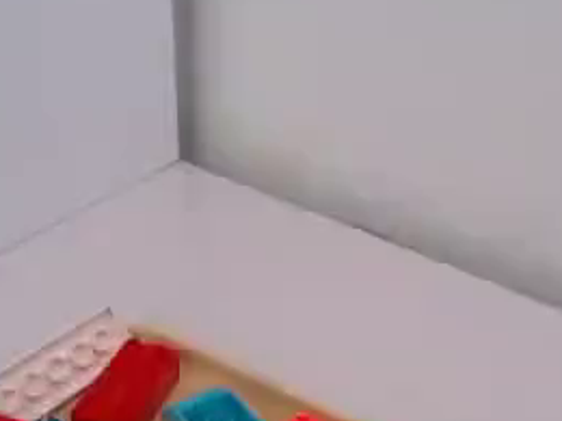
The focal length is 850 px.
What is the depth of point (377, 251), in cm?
60.2
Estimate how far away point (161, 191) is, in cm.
65.5
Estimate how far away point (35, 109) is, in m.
0.549
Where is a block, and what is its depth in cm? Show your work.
Position in the image: (113, 411)
Endpoints: (99, 376), (155, 416)
Apparent span = √((155 - 99)² + (416 - 376)²) = 69 px
Physical span ≈ 3.6 cm
Distance = focal length × physical span / apparent span = 850 × 3.6 / 69 = 44.3 cm
